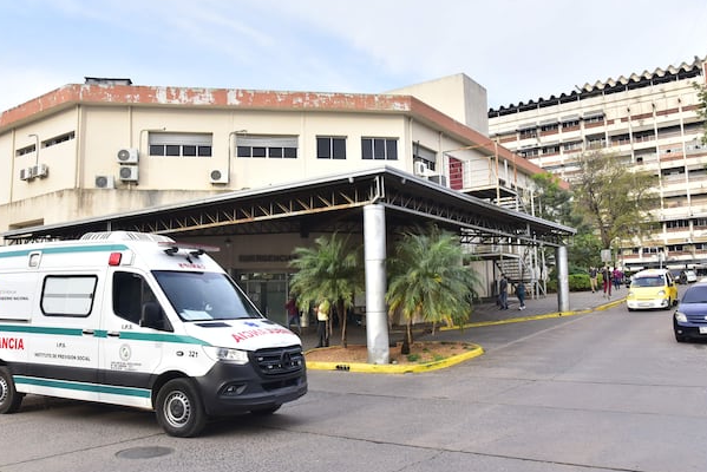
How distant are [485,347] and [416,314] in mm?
3401

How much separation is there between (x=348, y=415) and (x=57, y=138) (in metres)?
23.6

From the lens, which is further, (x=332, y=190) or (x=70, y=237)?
(x=70, y=237)

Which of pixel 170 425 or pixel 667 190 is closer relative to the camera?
pixel 170 425

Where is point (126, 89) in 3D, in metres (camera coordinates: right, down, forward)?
(-9.92, -6.44, 25.79)

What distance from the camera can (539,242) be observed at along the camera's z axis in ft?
94.1

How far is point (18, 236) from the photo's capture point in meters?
24.0

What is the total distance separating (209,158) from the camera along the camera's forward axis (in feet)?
85.5

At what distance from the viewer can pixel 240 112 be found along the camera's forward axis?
26363 mm

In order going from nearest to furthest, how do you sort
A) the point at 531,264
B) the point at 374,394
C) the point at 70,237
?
the point at 374,394
the point at 70,237
the point at 531,264

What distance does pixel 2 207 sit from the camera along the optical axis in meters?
28.5

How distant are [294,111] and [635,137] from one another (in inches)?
2673

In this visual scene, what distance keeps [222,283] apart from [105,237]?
187 centimetres

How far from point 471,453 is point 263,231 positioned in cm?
1975

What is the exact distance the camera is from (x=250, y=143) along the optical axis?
26.5 m

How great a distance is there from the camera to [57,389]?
28.1 feet

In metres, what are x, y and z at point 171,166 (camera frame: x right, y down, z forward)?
(-7.96, -3.03, 25.87)

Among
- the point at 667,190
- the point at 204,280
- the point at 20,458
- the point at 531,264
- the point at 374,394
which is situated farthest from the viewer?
the point at 667,190

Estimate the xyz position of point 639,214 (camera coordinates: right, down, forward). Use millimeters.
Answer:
(22844, -1753, 48846)

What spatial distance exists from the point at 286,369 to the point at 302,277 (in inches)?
356

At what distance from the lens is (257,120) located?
26.5 meters

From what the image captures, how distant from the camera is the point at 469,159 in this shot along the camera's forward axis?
32972mm
